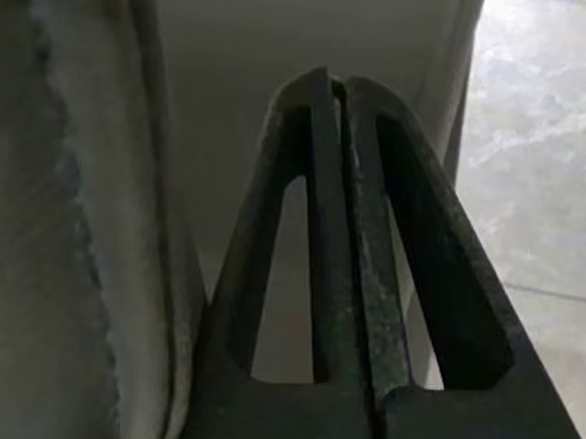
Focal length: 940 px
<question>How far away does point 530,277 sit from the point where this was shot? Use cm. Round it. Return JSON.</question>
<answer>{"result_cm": 105}</answer>
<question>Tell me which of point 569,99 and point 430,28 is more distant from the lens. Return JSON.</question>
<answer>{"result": "point 569,99"}</answer>
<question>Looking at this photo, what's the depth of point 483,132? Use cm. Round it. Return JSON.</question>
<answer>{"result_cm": 122}</answer>
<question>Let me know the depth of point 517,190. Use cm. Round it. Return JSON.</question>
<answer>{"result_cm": 115}</answer>
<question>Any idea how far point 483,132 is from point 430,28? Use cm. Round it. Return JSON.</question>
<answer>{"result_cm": 86}</answer>
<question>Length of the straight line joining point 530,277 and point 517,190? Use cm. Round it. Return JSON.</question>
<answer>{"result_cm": 14}</answer>
